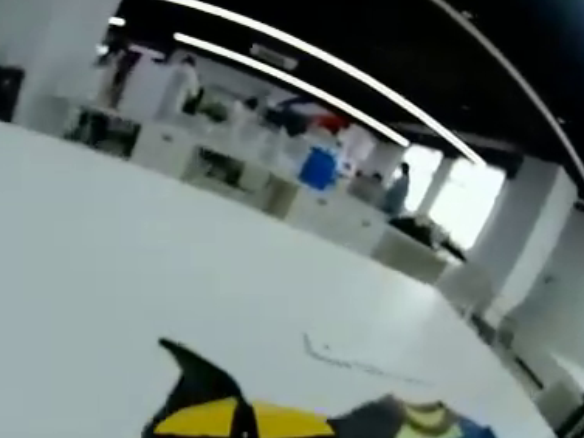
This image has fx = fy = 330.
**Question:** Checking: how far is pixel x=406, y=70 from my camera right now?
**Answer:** ~4.2 m

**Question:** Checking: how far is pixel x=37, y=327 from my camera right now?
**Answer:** ~0.2 m

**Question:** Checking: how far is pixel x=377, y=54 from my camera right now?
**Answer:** ~4.2 m

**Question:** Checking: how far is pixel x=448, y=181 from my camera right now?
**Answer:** ~5.6 m

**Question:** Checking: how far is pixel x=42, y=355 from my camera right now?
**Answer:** ~0.2 m

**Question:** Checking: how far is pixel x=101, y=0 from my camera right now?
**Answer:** ~2.0 m

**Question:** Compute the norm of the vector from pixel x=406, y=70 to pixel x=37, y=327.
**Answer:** ~4.9 m

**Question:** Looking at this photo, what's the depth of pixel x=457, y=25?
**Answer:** ~2.6 m

